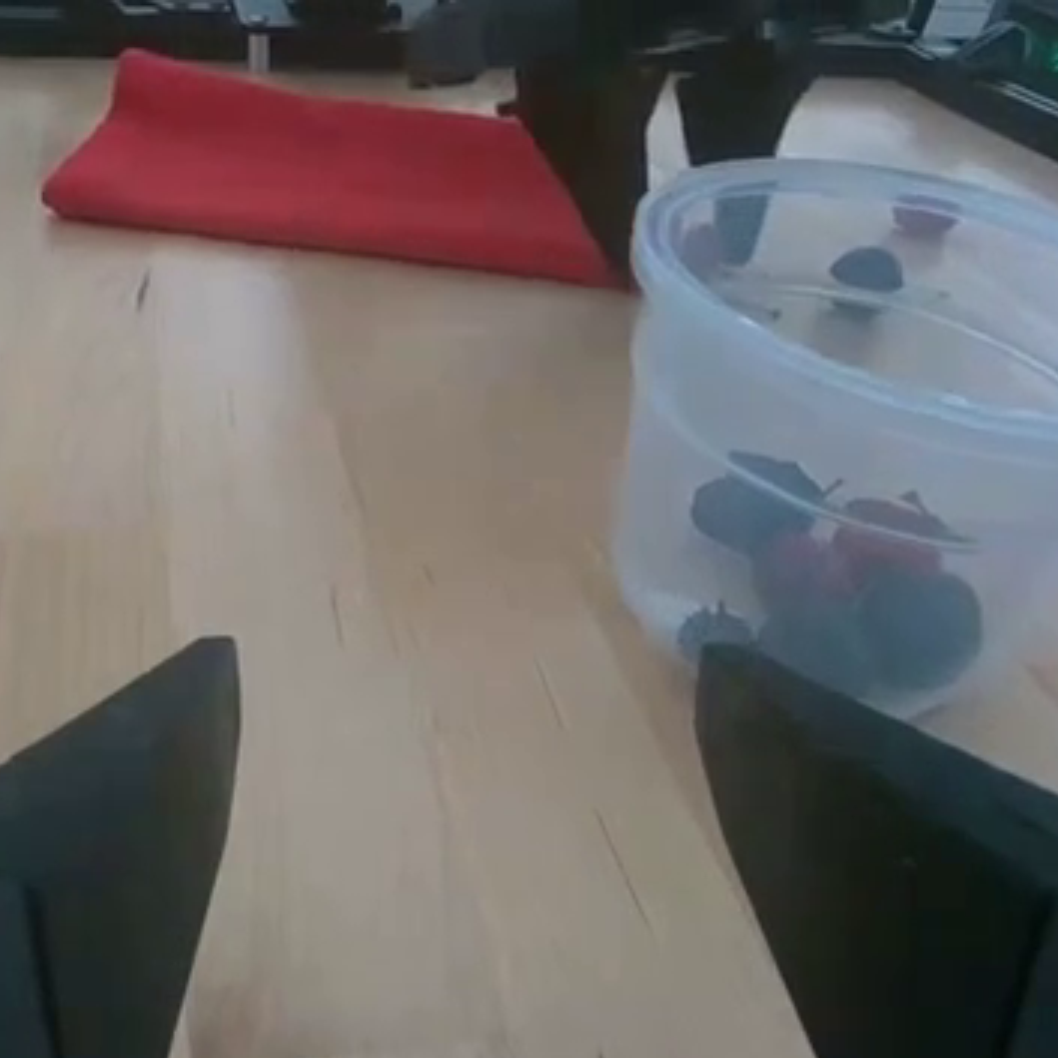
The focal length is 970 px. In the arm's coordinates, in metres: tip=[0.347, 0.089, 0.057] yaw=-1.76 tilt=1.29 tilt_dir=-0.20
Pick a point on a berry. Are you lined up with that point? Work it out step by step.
Berry: at (918, 609)
Spot straight below the gripper: (443, 1032)
Gap right in the image ≈ 0.091 m
Gap up in the image ≈ 0.063 m
Image right, in the arm's axes = (cos(yaw), sin(yaw)) = (cos(-1.76), sin(-1.76)) = (-0.188, -0.982)
Image up, in the arm's axes = (-sin(yaw), cos(yaw)) = (0.982, -0.188)
Move = gap right × image right + gap up × image up = 0.091 × (-0.188, -0.982) + 0.063 × (0.982, -0.188) = (0.045, -0.101) m
New position = tip + move = (0.347, 0.089) + (0.045, -0.101) = (0.392, -0.012) m
Distance to move = √(0.045² + (-0.101)²) = 0.111 m
Lined up (within 0.02 m)? 0.111 ≥ 0.02, so no
